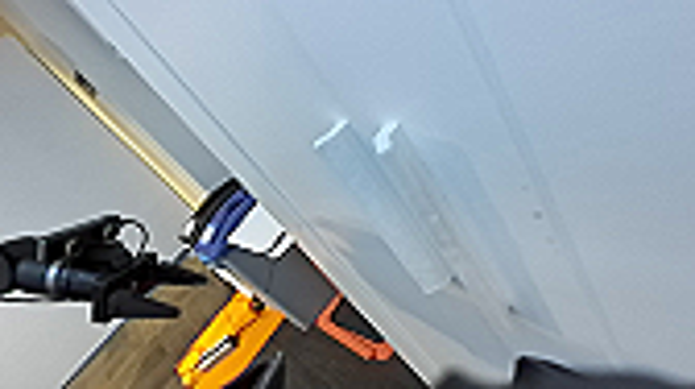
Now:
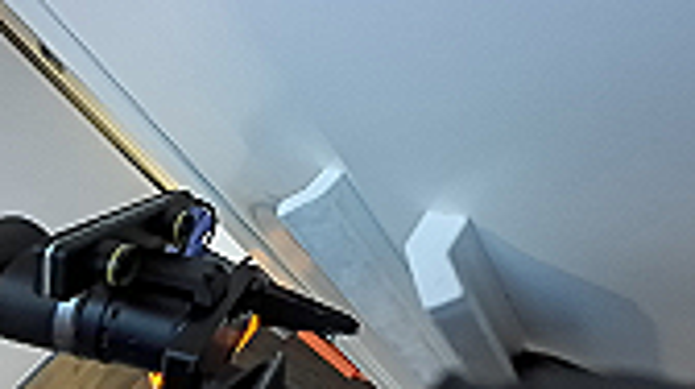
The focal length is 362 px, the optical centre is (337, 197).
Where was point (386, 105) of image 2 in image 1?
[361, 81]
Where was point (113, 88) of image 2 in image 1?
[191, 98]
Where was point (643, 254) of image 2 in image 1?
[447, 121]
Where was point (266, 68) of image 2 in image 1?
[309, 71]
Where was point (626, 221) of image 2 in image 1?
[438, 109]
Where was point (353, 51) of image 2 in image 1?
[347, 61]
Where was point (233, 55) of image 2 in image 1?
[291, 67]
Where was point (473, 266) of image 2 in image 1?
[402, 146]
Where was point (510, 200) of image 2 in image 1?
[409, 112]
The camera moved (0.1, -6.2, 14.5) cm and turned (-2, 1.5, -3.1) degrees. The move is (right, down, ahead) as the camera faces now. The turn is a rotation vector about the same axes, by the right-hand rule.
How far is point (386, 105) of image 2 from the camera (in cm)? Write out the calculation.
Match in image 1: (361, 81)
Lens distortion: small
With the camera's turn undone = (361, 81) rotated by (2, -1.5, 3.1) degrees = (358, 68)
Parallax in y = 68 − 105 = -37 px
Pixels from centre = 68 − 197 = -129 px
Depth = (focal length × move down − pixels from centre × move ahead) ÷ parallax = (362 × (-6.2) − (-129) × 14.5) ÷ (-37) = (-2244.4 − (-1870.5)) ÷ (-37) = -373.9 ÷ (-37) = 10.1 cm
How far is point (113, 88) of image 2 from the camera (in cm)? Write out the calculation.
Match in image 1: (191, 98)
Lens distortion: small
With the camera's turn undone = (191, 98) rotated by (2, -1.5, 3.1) degrees = (184, 75)
Parallax in x = 184 − 113 = 71 px
Pixels from centre = 184 − 337 = -153 px
Depth = (focal length × move right − pixels from centre × move ahead) ÷ parallax = (362 × 0.1 − (-153) × 14.5) ÷ 71 = (36.2 − (-2218.5)) ÷ 71 = 2254.7 ÷ 71 = 31.8 cm
